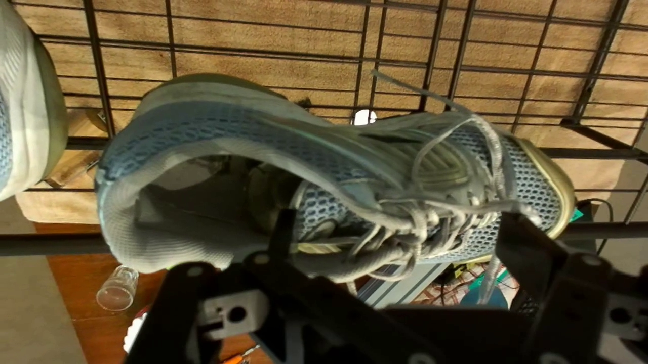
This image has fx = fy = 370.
(1) Which is nearest the camera out of pixel (335, 339) and pixel (395, 209)?
Solution: Pixel (335, 339) is in front.
(2) Give the depth of pixel (19, 294) relative to the camera.
Solution: 143 cm from the camera.
(3) Find the distance between pixel (85, 26) and the camera.
Solution: I'd say 46 cm.
(4) Of pixel (82, 197) and pixel (127, 138), which lies nearer to the camera?
Solution: Pixel (127, 138), it seems.
(5) Estimate how far pixel (82, 197) lies from pixel (335, 339) in the physical scene.
Solution: The distance is about 62 cm.
(6) Estimate, in the real 3D scene, the distance from pixel (85, 26) to pixel (127, 138).
Solution: My estimate is 42 cm.
(7) From this vantage point, how far off is pixel (581, 83)?
Solution: Pixel (581, 83) sits about 59 cm away.
